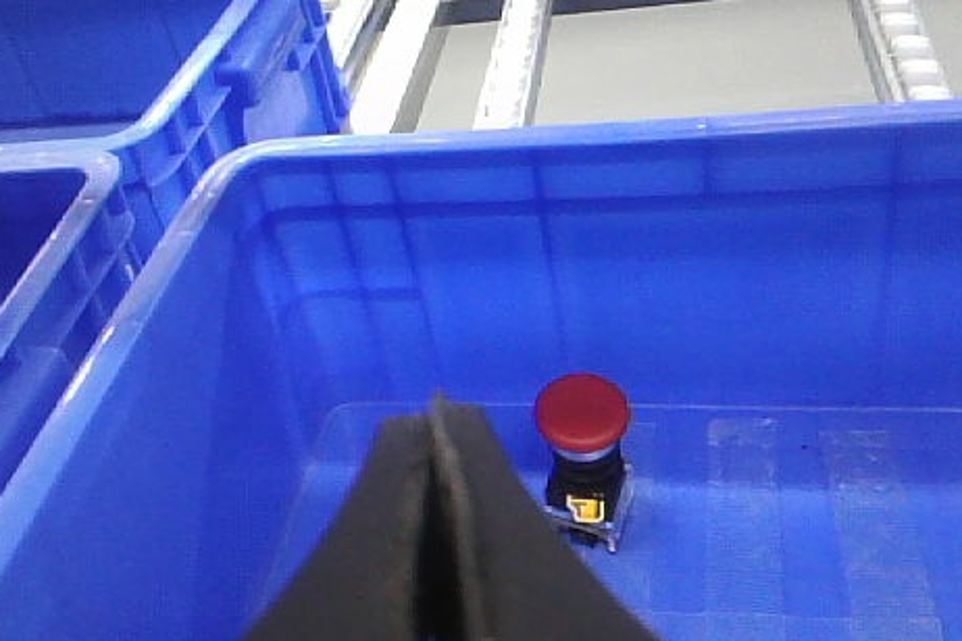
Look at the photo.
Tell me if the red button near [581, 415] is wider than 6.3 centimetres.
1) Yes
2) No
2)

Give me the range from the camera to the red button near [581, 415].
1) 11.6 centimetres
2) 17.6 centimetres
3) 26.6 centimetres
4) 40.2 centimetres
4)

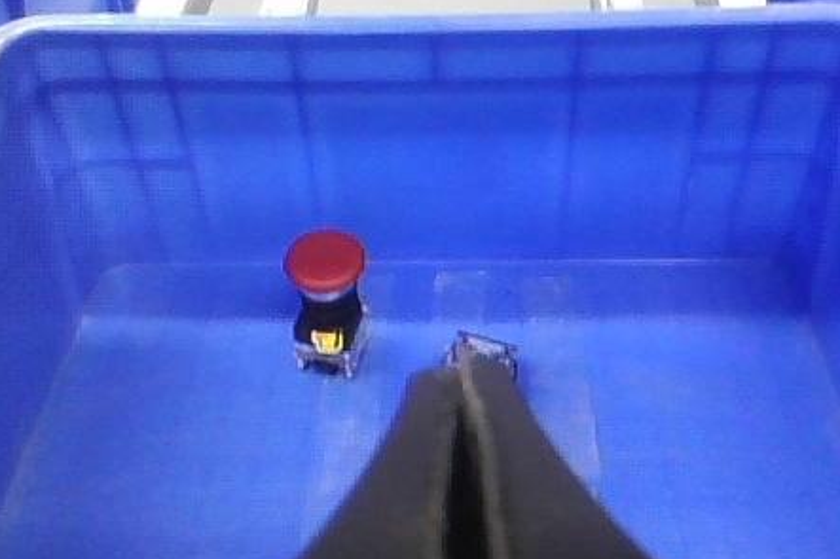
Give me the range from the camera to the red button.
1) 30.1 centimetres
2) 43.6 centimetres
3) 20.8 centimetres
2)

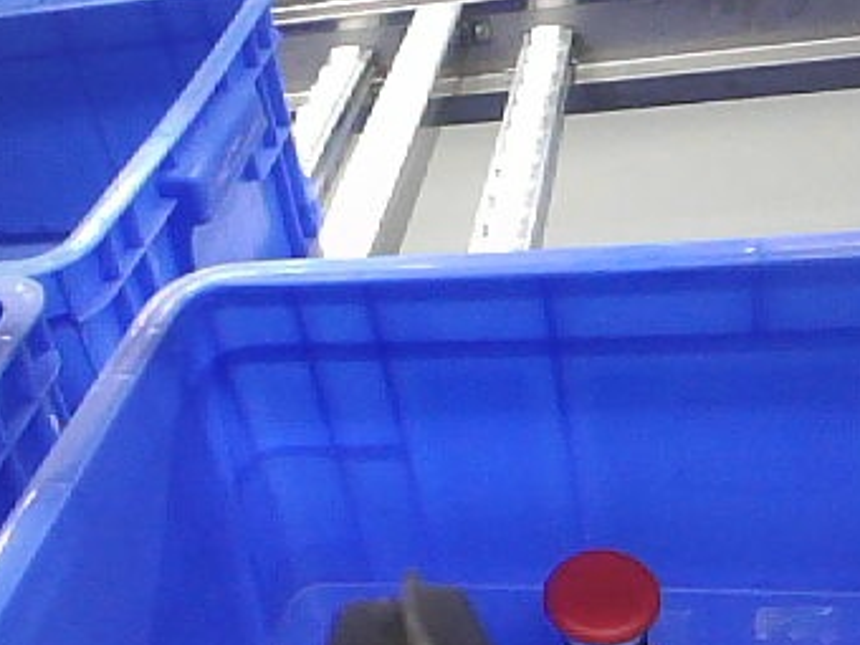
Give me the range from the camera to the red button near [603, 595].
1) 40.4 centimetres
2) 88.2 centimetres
1)

